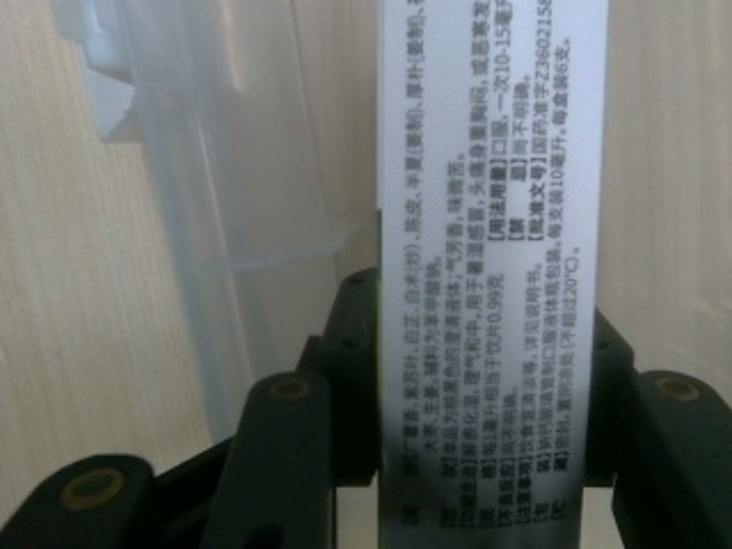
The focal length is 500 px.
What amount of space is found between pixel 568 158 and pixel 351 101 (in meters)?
0.114

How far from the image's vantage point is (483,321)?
0.068 meters

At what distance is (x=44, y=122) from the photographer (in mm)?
174

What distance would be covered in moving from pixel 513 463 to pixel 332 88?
134 millimetres

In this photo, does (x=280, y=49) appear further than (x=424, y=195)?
Yes

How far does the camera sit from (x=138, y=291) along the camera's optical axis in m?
0.186

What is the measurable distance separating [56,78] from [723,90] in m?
0.223

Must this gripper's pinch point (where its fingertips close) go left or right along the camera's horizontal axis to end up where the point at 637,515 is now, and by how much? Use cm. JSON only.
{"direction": "right", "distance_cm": 2.0}

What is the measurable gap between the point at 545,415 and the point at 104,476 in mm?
59

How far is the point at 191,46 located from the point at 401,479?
0.153m

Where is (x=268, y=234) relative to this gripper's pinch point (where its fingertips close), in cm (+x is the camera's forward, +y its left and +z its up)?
(6.7, 5.2, 2.1)

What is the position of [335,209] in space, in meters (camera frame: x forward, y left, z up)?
(0.175, 0.010, 0.023)

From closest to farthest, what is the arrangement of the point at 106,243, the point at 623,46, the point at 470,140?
the point at 470,140
the point at 623,46
the point at 106,243

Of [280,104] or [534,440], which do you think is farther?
[280,104]

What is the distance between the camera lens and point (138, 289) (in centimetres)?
18.6

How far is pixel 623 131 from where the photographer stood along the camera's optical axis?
16.3 cm

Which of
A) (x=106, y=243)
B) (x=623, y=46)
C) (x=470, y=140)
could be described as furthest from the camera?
(x=106, y=243)

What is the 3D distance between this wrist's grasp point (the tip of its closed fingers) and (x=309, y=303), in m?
0.082

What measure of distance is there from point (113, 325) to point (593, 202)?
0.581 ft

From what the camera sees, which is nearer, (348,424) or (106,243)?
(348,424)

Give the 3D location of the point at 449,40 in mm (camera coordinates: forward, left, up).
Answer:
(61, -11, 29)

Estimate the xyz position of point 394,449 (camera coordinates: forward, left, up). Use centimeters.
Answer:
(7.2, -0.4, -2.5)

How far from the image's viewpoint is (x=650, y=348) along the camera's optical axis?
0.590 ft

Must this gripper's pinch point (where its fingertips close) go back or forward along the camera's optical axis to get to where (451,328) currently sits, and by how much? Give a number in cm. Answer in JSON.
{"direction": "back", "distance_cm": 4.3}

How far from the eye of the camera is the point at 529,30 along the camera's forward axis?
0.062 m

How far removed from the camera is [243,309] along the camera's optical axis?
185 mm

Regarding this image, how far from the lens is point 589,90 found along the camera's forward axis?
0.208 feet
